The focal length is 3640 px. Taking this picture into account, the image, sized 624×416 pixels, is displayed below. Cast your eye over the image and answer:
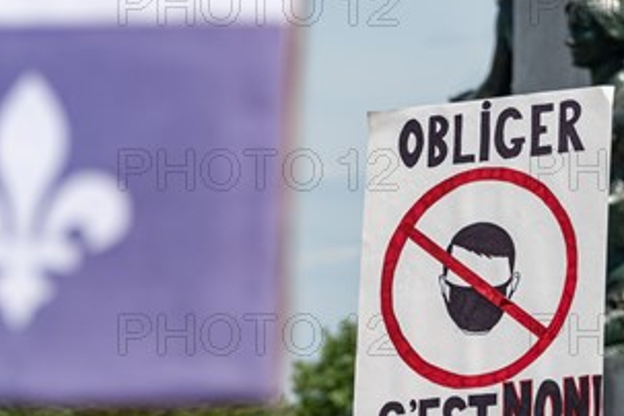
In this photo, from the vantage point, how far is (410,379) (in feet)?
35.1

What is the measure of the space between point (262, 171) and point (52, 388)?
1.35 ft

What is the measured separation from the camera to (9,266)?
459 cm

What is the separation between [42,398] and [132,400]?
0.38 ft

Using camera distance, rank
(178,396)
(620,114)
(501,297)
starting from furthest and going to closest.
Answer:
(620,114), (501,297), (178,396)

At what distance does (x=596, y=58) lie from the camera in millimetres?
19907

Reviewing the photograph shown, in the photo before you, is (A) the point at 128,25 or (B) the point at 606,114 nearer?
(A) the point at 128,25

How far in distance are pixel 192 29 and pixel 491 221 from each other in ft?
20.0

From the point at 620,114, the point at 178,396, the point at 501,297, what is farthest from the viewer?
the point at 620,114

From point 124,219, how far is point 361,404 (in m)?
6.30

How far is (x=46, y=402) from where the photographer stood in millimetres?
4562

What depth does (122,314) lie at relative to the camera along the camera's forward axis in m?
4.53

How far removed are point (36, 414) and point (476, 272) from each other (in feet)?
178

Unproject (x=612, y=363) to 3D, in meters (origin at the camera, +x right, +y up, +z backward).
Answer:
(1.60, -0.83, -19.32)

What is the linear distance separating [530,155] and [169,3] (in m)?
6.07

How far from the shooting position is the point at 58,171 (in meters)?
4.58

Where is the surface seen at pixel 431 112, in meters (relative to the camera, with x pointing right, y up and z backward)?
(0.35, 0.28, -10.67)

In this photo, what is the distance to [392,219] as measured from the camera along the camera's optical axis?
11.0 metres

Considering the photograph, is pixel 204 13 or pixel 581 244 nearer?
pixel 204 13

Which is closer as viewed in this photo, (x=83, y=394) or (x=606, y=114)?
(x=83, y=394)

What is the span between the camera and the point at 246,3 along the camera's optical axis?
456 cm

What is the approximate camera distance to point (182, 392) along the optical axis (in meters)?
4.53

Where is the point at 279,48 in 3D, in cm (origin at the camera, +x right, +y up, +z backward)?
(-4, 20, -457)
